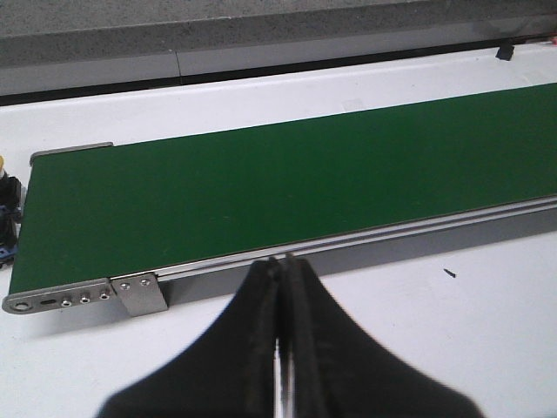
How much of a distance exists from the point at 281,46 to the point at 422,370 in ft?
1.431

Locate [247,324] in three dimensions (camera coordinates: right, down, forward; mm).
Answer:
(-6, 26, 83)

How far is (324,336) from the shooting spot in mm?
77

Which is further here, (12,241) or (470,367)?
(12,241)

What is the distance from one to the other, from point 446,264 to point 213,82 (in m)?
0.397

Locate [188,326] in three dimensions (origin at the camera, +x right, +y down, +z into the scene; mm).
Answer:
(-82, 123, 385)

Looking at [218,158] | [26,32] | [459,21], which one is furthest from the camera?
[459,21]

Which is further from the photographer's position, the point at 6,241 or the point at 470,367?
the point at 6,241

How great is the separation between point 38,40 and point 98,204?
256mm

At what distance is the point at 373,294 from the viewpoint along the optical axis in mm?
406

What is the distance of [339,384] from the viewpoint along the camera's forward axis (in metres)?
0.062

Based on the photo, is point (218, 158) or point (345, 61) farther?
point (345, 61)

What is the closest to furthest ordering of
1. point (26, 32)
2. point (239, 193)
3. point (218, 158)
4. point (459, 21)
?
point (239, 193) → point (218, 158) → point (26, 32) → point (459, 21)

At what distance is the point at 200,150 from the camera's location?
42.8cm

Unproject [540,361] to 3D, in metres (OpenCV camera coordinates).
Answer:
(0.224, 0.148, 0.369)

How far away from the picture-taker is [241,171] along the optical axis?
1.347 ft

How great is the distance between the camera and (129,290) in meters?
0.352

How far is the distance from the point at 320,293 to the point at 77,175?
0.369 metres

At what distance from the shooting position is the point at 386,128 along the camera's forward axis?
1.475 ft

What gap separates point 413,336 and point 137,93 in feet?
1.497

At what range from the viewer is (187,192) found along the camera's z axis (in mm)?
394

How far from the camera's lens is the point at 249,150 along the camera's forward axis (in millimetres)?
429

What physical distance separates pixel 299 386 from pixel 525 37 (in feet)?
2.543
